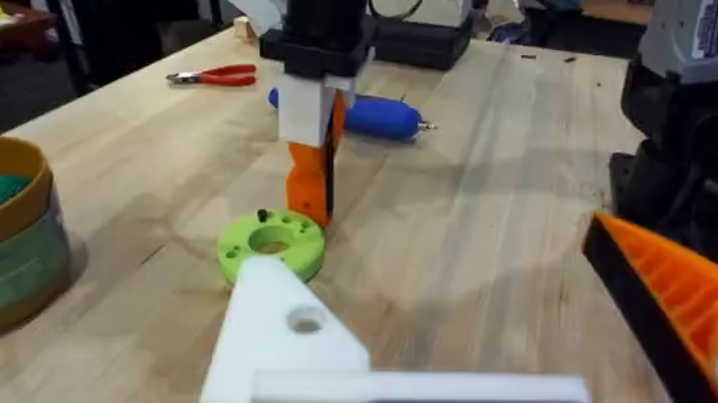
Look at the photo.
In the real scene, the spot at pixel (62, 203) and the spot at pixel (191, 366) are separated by 25.8 cm, point to point.
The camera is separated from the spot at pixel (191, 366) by 32.7 cm.
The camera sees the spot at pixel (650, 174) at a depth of 42.7 cm.
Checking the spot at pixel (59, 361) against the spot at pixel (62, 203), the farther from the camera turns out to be the spot at pixel (62, 203).
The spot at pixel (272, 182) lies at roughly 51.3 cm from the camera.
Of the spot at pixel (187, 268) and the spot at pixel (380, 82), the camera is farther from the spot at pixel (380, 82).
